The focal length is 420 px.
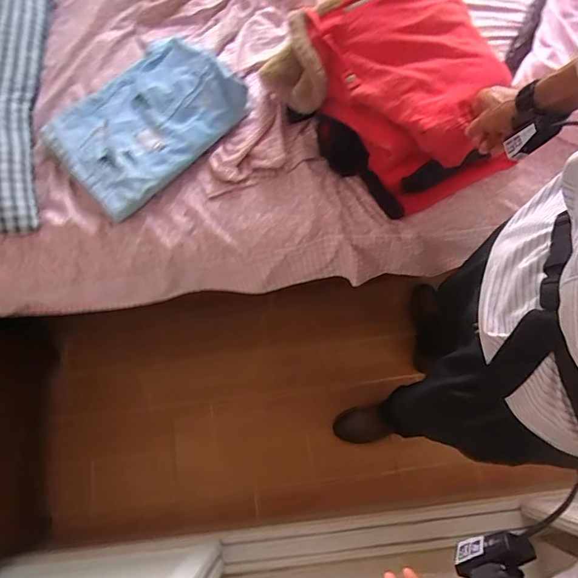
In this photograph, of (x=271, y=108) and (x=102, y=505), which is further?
(x=102, y=505)

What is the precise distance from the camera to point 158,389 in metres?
1.238

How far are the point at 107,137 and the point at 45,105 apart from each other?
0.535 ft

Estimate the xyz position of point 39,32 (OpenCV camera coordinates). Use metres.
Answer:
(-0.498, -0.513, 0.838)

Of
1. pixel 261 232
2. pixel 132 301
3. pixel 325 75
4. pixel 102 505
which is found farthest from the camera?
pixel 102 505

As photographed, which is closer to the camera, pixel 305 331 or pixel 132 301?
pixel 132 301

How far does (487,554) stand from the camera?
0.384 meters

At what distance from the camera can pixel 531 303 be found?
0.376m

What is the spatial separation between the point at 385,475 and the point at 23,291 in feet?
3.294

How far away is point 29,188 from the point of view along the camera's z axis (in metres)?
0.764

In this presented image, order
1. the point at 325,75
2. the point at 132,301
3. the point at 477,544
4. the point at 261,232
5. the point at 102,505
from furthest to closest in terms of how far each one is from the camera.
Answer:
the point at 102,505 → the point at 132,301 → the point at 261,232 → the point at 325,75 → the point at 477,544

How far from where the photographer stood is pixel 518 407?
1.303ft

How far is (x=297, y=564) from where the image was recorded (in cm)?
100.9

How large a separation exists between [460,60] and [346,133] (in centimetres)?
28.8

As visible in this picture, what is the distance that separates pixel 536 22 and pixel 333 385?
3.239 feet

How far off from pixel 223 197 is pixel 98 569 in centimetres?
83.8

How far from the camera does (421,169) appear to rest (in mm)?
762

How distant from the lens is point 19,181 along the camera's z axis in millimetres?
753

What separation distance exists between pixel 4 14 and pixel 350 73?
2.238 ft

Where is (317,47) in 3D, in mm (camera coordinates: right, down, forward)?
(49, -411, 714)

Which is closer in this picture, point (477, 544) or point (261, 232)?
point (477, 544)

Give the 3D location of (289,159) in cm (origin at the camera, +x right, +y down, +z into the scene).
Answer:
(0.2, -25.0, 81.0)

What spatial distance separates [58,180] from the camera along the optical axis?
78.2cm
